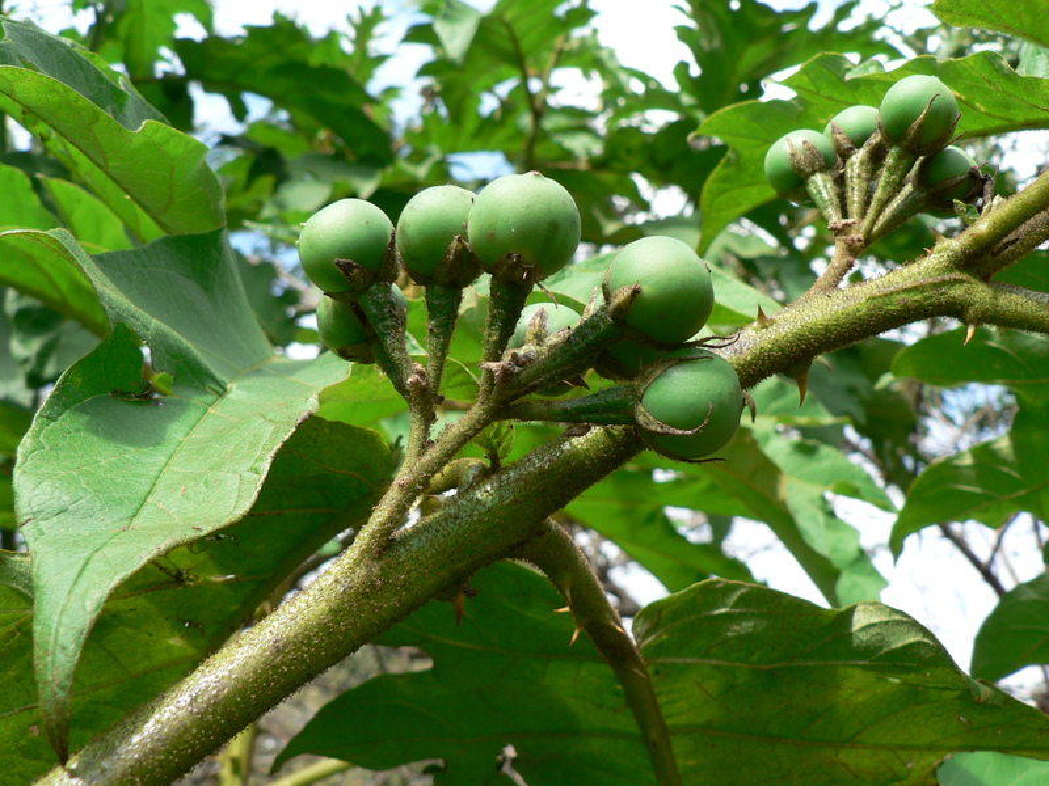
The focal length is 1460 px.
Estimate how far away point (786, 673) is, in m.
0.21
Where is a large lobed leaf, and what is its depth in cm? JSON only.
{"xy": [150, 448], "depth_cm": 16.1}
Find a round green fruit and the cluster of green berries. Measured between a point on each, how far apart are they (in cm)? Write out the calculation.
Round green fruit: at (525, 223), depth ≈ 15.6 cm
Cluster of green berries: at (539, 330), depth ≈ 16.9 cm
Gap in the image plane ≈ 1.1 cm
Depth gap = 16.9 - 15.6 = 1.3 cm
Total distance = sqrt(gap in the image plane^2 + depth gap^2) = sqrt(1.1^2 + 1.3^2) = 1.7 cm
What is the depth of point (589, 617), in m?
0.19
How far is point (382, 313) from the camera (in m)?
0.17
